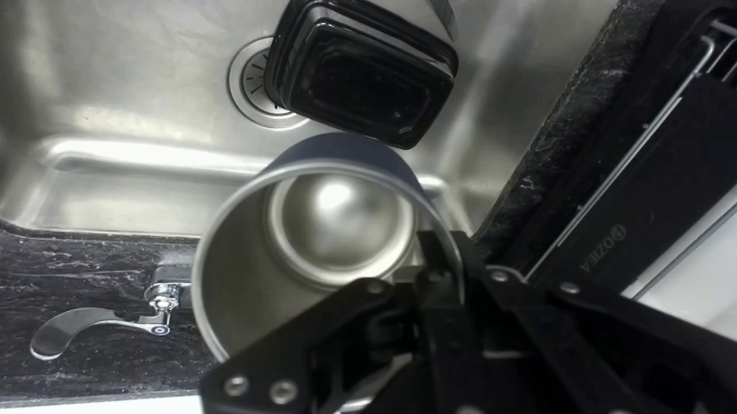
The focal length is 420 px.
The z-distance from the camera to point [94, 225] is 0.469m.
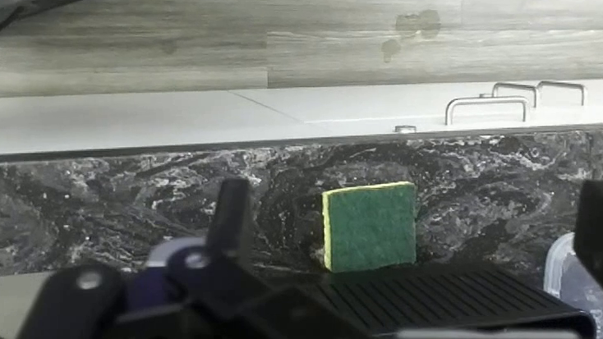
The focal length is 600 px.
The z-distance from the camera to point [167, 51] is 1.289m.
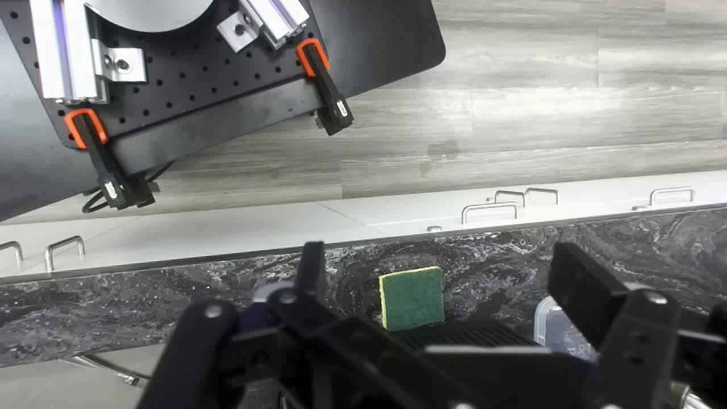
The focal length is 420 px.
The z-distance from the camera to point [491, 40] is 1.493m.
